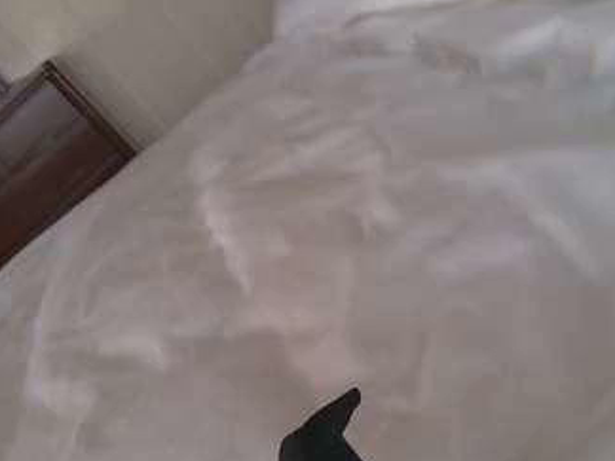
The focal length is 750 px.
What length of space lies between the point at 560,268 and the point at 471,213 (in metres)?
0.09

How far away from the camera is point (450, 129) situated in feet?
1.82

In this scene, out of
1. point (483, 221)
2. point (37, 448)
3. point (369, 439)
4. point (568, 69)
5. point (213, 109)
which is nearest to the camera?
point (369, 439)

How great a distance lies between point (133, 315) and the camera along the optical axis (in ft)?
2.29

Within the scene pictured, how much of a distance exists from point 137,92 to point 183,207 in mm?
2475

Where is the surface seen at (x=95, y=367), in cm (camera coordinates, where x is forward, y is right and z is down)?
(66.1, -19.3, 12.4)

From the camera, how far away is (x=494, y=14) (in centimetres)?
69.4

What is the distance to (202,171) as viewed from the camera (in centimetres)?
93.5

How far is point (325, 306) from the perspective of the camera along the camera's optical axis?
480 millimetres

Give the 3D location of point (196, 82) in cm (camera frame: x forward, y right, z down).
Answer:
(326.5, -47.9, -62.6)

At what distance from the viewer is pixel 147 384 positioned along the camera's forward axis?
0.56 metres

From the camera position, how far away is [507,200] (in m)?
0.44

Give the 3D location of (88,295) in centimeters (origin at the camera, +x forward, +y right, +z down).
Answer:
(86.1, -25.8, 7.6)

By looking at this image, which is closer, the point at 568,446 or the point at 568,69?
the point at 568,446

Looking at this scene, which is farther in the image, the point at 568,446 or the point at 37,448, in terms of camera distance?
the point at 37,448

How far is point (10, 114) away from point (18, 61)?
463 mm

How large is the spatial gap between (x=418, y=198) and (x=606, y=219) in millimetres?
144

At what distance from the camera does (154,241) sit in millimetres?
836

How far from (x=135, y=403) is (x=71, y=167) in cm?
238.9

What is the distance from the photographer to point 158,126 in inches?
128.46

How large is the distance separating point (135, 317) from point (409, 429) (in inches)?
15.59

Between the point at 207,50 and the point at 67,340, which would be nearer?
the point at 67,340

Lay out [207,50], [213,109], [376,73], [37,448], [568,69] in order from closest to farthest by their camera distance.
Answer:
[568,69] < [37,448] < [376,73] < [213,109] < [207,50]
